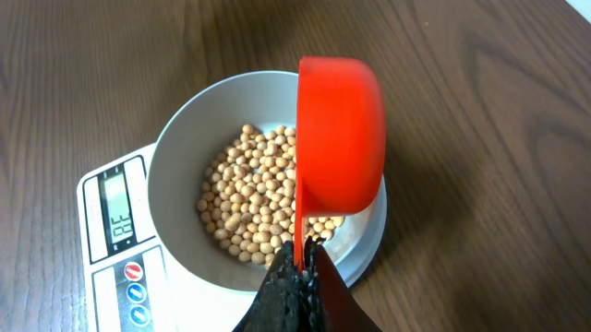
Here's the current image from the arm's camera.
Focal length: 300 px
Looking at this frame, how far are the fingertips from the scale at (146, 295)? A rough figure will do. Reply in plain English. About 15 centimetres from the scale at (146, 295).
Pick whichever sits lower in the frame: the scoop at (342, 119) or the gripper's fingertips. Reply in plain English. In the frame, the gripper's fingertips appear lower than the scoop at (342, 119).
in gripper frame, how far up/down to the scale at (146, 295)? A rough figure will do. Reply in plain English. Move 9 centimetres down.
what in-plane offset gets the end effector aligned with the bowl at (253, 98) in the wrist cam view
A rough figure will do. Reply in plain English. Slide 3 centimetres left and 3 centimetres up.
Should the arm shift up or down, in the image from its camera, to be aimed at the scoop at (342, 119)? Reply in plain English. Go up.
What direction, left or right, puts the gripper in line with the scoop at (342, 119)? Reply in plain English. Right, that's it.
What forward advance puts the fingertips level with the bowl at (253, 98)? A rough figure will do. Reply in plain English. Roughly 12 centimetres ahead of the tips.
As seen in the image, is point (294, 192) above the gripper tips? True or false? True.
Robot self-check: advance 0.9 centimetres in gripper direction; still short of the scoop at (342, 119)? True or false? true
